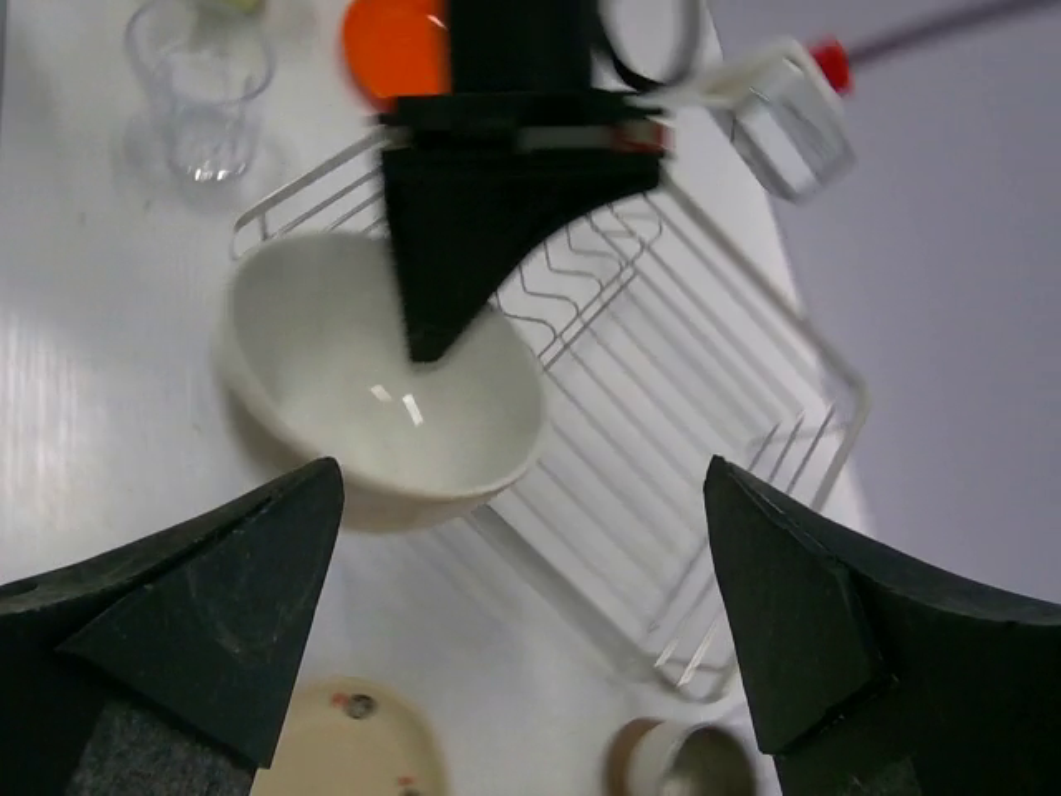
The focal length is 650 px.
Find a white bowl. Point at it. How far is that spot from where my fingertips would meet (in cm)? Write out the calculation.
Where the fingertips would meet: at (520, 475), depth: about 14.9 cm
White bowl: at (428, 440), depth: about 26.4 cm
Ahead = object depth - fingertip depth = 26.4 - 14.9 = 11.5 cm
Right of the fingertips: about -4.1 cm
Down from the fingertips: about 0.0 cm
Total distance = sqrt(ahead^2 + right^2 + down^2) = sqrt(11.5^2 + (-4.1)^2 + 0.0^2) = 12.2 cm
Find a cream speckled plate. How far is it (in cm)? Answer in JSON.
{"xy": [352, 738], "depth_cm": 39.6}
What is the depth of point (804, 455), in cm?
63.3
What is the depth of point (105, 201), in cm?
44.4
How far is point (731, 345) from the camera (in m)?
0.639
